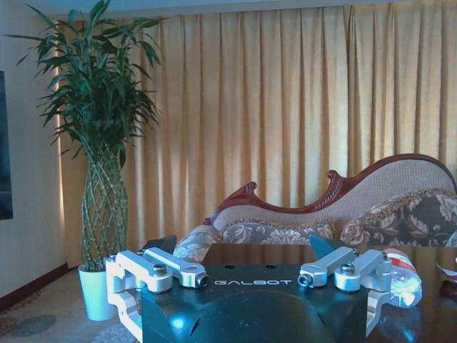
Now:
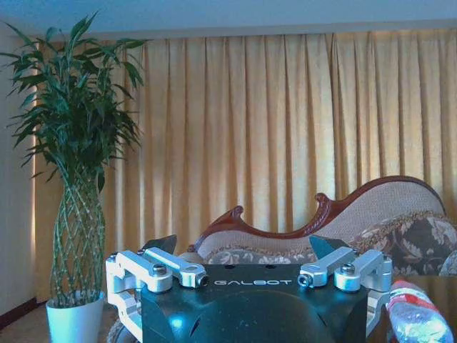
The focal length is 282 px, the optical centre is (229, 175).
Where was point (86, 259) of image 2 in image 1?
[111, 229]
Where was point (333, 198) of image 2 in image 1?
[344, 175]
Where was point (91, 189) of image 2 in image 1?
[113, 166]
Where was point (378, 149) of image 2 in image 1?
[393, 127]
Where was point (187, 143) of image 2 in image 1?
[202, 121]
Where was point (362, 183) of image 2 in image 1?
[375, 160]
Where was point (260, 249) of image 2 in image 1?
[272, 222]
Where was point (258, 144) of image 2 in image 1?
[272, 122]
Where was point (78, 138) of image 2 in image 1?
[100, 117]
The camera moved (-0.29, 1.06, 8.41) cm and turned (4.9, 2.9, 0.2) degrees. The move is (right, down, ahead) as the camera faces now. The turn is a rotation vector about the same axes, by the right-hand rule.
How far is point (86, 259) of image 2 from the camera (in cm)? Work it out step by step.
Match in image 1: (111, 229)
Lens distortion: small
Without the rotation = (111, 229) rotated by (-4.9, -2.9, -0.2) degrees = (91, 257)
Parallax in x = 91 - 86 = 5 px, too small to triangulate
Depth ≈ 188.7 cm
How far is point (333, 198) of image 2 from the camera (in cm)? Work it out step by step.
Match in image 1: (344, 175)
Lens distortion: small
Without the rotation = (344, 175) rotated by (-4.9, -2.9, -0.2) degrees = (328, 199)
Parallax in x = 328 - 333 = -5 px, too small to triangulate
Depth ≈ 231.1 cm
